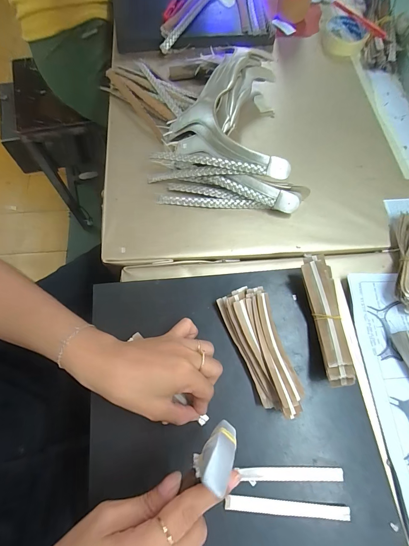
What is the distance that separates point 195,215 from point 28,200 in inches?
48.75

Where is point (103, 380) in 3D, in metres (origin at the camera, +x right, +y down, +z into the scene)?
(-0.089, 0.095, 0.243)

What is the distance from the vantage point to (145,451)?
0.29 m

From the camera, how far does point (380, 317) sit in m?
0.37

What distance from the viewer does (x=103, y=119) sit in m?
0.77

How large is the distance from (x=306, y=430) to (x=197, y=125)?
0.43 meters

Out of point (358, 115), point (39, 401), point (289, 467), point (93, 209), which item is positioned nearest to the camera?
point (289, 467)

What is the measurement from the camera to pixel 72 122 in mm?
752

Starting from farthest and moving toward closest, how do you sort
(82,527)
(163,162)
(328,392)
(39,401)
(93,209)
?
(93,209) > (163,162) > (39,401) > (328,392) > (82,527)

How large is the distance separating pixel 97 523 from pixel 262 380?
188 millimetres

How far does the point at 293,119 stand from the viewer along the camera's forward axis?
1.578ft

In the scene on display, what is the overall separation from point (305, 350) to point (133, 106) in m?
0.47

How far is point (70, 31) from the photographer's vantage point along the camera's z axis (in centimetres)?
58.1

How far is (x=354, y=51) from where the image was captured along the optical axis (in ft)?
1.77

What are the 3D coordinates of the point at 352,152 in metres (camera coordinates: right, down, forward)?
(0.246, -0.199, 0.458)

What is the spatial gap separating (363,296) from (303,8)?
602 millimetres

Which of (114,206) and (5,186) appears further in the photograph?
(5,186)

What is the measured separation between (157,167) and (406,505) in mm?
521

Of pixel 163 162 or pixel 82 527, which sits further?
pixel 163 162

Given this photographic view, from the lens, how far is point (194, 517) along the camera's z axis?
19.0 cm

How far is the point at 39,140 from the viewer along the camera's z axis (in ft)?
2.51

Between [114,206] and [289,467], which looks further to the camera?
[114,206]

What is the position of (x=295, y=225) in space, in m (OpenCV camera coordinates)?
(0.135, -0.071, 0.409)
